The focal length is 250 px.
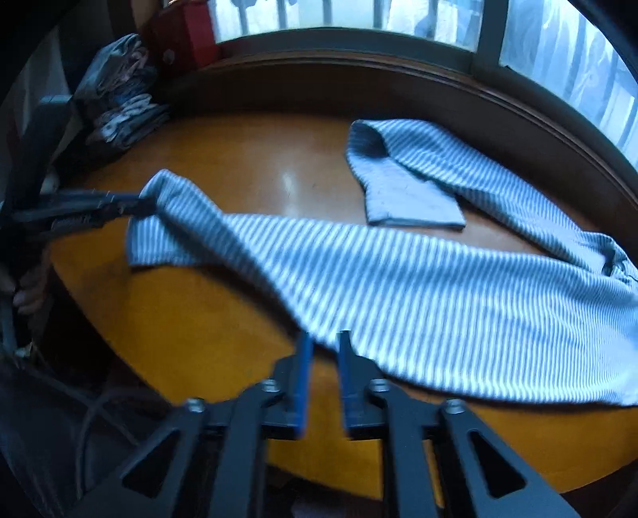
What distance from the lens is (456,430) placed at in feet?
0.157

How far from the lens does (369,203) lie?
0.191 m

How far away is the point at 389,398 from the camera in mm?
64

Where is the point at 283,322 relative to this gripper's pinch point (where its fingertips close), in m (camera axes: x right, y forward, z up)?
(-0.024, 0.020, 0.003)

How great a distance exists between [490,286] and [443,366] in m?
0.071

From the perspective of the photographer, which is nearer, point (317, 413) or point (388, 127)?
point (317, 413)

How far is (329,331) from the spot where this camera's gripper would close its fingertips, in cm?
0.6

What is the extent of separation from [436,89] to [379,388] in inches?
14.10

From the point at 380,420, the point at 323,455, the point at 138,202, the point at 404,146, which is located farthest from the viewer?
the point at 404,146

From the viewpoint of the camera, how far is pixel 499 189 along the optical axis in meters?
0.214

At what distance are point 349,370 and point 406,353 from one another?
0.189 ft

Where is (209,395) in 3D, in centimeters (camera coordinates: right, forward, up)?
(-6.7, 12.5, -7.7)

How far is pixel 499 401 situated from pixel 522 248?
0.143 metres

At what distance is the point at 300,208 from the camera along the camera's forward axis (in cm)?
20.1

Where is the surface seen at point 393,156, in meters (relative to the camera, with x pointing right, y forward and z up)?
(0.076, 0.228, 0.117)

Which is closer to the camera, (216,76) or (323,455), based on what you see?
(323,455)

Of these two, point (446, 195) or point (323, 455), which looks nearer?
point (323, 455)

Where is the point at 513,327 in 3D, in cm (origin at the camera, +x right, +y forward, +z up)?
(13.3, 12.7, -4.0)

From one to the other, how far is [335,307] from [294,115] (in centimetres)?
29.8

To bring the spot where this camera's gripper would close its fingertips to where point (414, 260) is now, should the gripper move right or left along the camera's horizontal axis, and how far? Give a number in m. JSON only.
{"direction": "right", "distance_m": 0.060}

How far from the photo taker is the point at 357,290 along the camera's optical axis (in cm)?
15.0

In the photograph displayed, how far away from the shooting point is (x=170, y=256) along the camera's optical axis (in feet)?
0.573

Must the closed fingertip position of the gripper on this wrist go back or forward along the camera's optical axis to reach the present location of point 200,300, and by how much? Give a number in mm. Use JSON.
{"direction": "forward", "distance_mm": 29}

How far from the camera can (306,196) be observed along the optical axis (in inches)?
8.19

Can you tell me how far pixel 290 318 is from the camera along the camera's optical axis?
151 millimetres

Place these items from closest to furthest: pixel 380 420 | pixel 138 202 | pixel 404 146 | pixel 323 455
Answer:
pixel 380 420
pixel 323 455
pixel 138 202
pixel 404 146

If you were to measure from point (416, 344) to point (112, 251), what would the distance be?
0.287 m
